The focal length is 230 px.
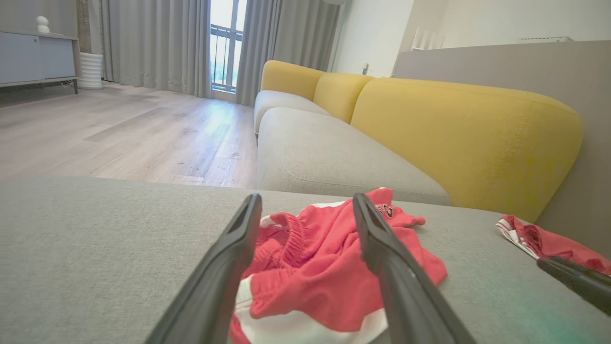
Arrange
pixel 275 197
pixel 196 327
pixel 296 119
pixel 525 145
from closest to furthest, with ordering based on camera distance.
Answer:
1. pixel 196 327
2. pixel 275 197
3. pixel 525 145
4. pixel 296 119

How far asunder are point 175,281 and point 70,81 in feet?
10.93

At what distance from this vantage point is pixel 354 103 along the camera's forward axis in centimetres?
168.3

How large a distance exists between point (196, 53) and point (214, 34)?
0.41 m

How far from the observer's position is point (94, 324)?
0.15 metres

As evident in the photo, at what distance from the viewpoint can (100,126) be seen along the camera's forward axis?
4.978ft

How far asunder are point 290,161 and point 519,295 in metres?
0.53

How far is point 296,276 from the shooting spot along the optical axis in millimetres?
145

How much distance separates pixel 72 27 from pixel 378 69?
119.62 inches

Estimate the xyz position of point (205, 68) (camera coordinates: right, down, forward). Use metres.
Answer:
(-1.374, -1.567, 3.152)

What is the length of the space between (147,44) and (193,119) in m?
1.75

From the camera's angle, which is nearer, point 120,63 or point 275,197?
point 275,197

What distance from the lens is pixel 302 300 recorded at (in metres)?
0.14

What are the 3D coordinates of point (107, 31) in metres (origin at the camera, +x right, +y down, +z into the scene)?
(-2.460, -1.880, 2.737)

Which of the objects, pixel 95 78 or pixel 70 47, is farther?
pixel 95 78

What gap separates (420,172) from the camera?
804 mm

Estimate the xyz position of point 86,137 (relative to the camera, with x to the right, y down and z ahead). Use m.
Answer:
(-1.280, -0.267, 1.308)

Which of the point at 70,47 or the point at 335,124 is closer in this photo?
the point at 335,124

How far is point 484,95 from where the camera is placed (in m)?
0.74

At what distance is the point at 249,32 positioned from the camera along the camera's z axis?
3.09 m

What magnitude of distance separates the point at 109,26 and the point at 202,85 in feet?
4.06

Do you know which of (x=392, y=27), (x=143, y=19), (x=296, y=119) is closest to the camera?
(x=296, y=119)

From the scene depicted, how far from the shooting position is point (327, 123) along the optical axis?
1229 mm
